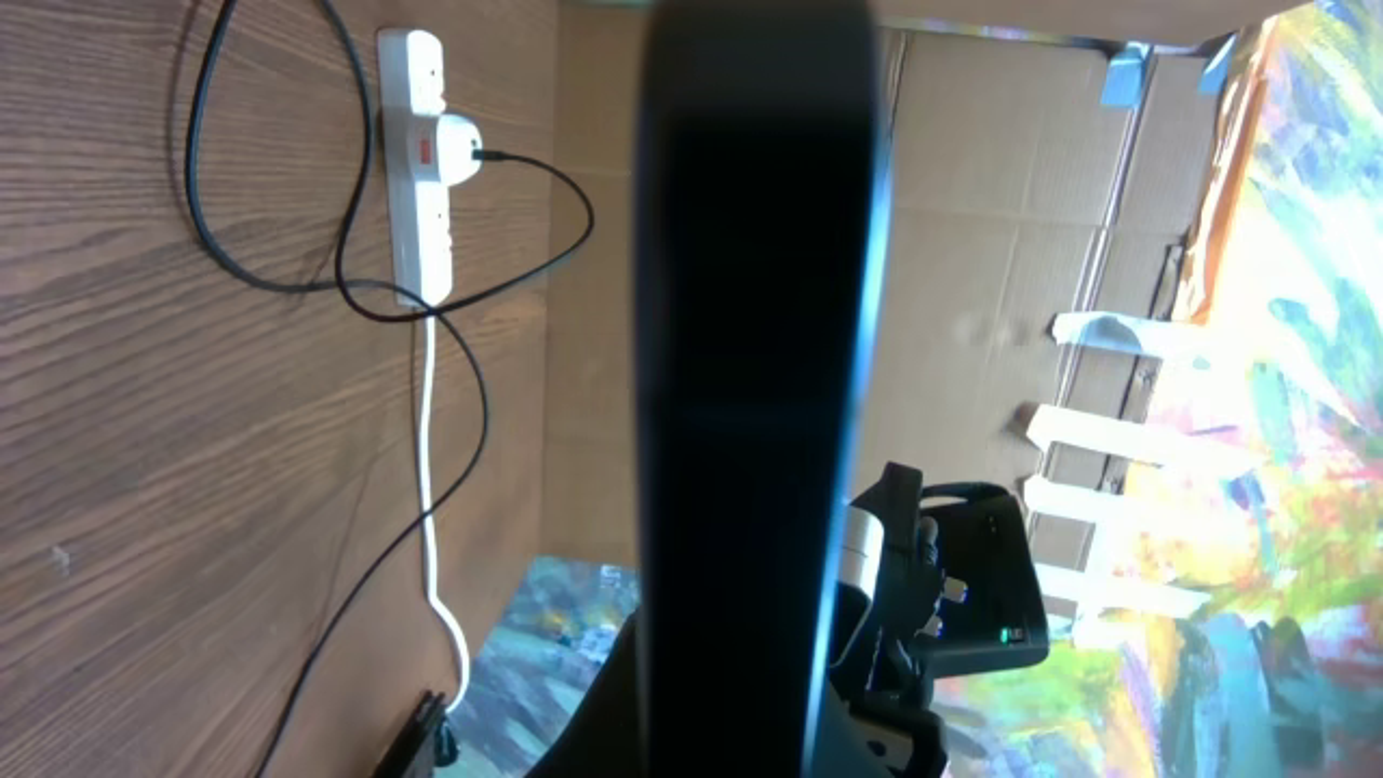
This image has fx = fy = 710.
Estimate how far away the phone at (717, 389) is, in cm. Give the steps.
Actual size ≈ 1.4 cm
Edges: (636, 389), (856, 389)
Size in pixels = 856 − 636 = 220 px
Depth = focal length × actual size ÷ size in pixels = 710 × 1.4 ÷ 220 = 4.5 cm
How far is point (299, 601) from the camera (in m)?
0.480
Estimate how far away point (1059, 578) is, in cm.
107.8
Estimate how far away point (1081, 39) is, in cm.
85.9
